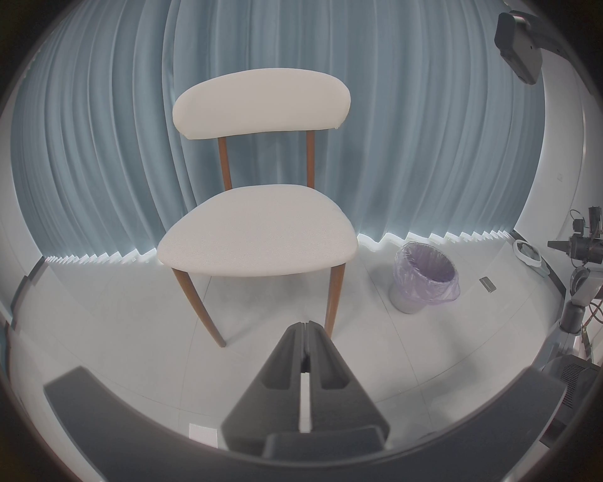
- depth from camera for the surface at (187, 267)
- 24.6 centimetres
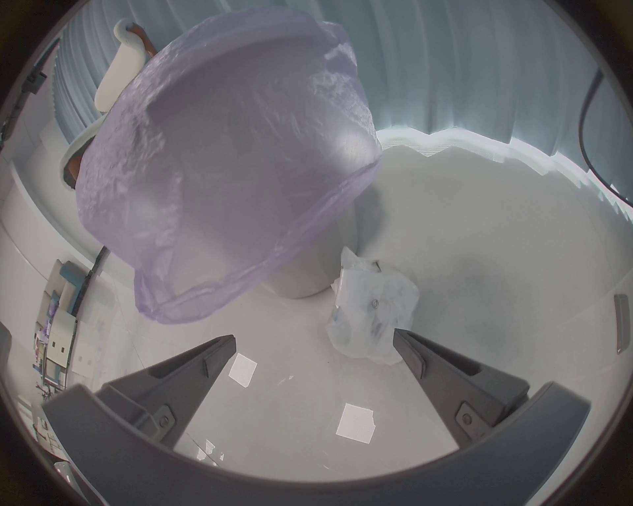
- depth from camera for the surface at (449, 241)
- 22.4 centimetres
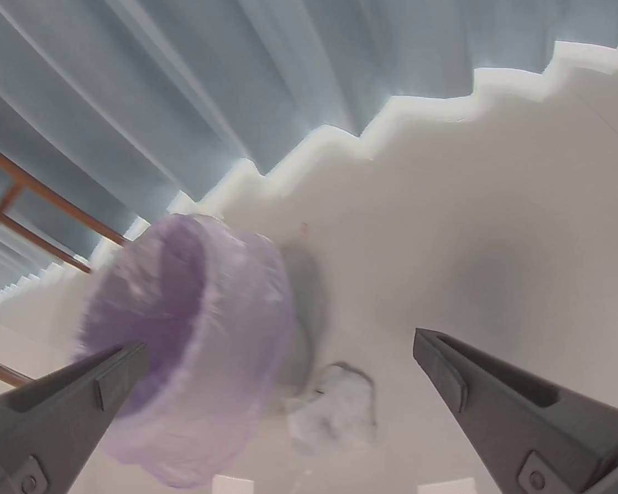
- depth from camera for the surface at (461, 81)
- 46.0 centimetres
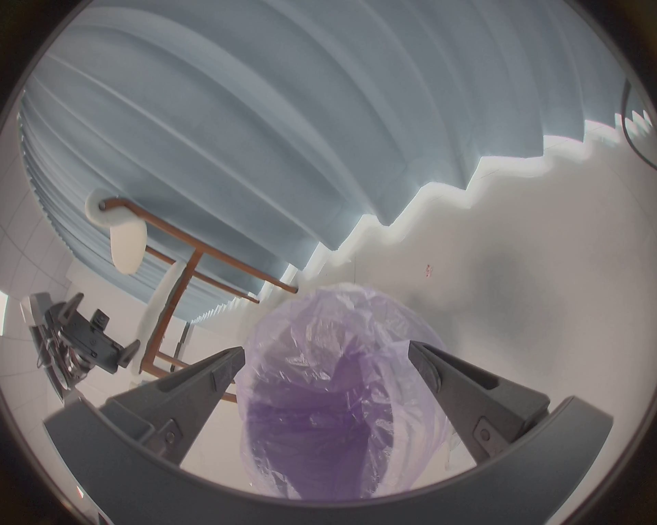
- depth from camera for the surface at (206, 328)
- 154.7 centimetres
